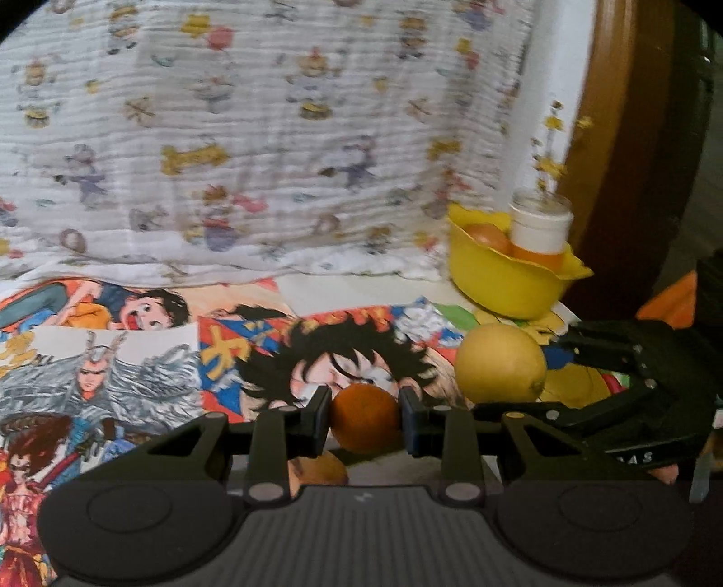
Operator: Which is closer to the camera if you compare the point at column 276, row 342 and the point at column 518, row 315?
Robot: point at column 276, row 342
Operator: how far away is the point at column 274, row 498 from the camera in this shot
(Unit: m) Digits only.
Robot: 0.055
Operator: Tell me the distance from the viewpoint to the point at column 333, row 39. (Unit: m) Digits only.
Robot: 0.264
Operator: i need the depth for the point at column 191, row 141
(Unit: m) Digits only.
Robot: 0.270
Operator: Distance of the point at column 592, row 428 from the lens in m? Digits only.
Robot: 0.131
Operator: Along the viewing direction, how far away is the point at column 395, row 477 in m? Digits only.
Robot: 0.219
